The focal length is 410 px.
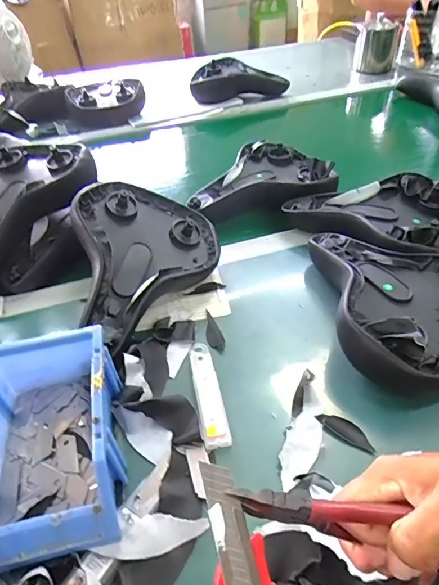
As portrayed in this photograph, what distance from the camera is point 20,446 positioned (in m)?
0.387

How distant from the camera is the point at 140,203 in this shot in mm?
562

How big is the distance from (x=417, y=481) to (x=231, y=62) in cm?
116.2

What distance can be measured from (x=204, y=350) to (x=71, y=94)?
0.847 m

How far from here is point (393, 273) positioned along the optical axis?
18.88 inches

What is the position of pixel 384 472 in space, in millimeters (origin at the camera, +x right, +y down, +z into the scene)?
(95, 104, 237)

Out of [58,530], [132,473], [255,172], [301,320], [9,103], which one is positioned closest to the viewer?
[58,530]

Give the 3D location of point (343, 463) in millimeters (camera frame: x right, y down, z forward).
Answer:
(111, 154, 369)

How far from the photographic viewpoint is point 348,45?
1.453 meters

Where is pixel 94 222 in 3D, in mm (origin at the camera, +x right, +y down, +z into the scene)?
(-151, -84, 493)

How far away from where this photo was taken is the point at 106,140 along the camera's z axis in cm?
101.7

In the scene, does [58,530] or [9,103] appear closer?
[58,530]

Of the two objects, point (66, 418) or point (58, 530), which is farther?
point (66, 418)

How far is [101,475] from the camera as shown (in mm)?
305

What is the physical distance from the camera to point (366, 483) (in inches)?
9.34

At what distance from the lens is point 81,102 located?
98.6 cm

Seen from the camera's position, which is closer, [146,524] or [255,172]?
[146,524]

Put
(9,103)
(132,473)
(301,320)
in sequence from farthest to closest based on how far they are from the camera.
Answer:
(9,103) → (301,320) → (132,473)

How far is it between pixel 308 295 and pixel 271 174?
0.857 feet

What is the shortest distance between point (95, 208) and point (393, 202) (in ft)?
1.345

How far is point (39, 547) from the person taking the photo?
0.302 meters

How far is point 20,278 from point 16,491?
0.293 metres

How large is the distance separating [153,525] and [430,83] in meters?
1.085
